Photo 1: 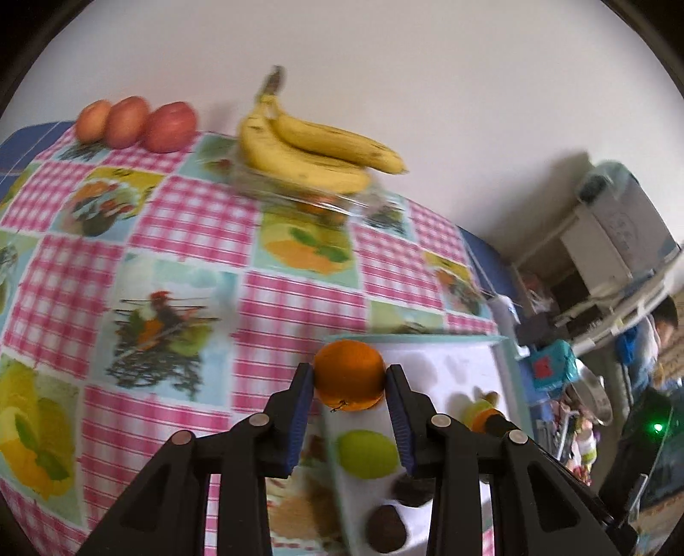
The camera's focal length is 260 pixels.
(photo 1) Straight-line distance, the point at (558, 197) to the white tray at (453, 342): 52.5 cm.
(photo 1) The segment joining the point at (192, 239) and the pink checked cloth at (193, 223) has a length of 2.2 cm.
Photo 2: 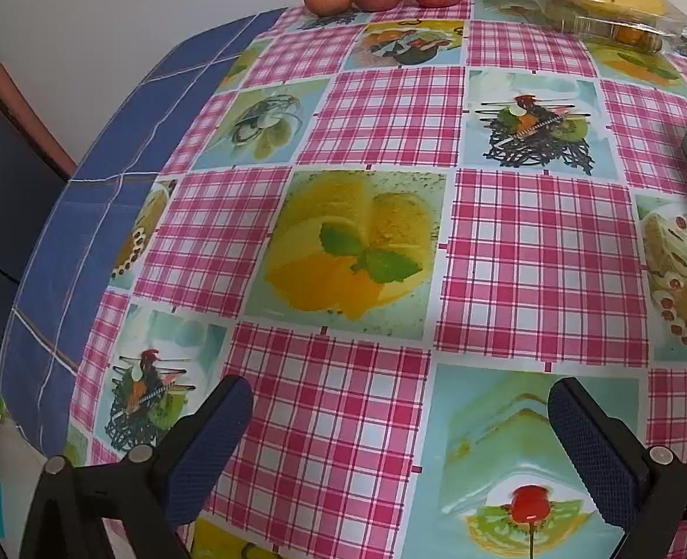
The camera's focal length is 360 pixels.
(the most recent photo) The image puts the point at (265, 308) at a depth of 22.3 cm.
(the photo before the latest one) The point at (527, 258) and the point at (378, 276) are 53.8 cm apart.
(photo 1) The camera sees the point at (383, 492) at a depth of 18.4 cm.
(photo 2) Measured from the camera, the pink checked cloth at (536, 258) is 18.4 cm away.
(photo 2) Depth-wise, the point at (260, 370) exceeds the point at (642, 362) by 6.7 cm.
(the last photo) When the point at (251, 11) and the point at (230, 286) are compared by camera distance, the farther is the point at (251, 11).
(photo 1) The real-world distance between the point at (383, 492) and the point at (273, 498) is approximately 9.6 cm.
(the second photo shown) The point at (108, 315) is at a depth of 27.1 cm.
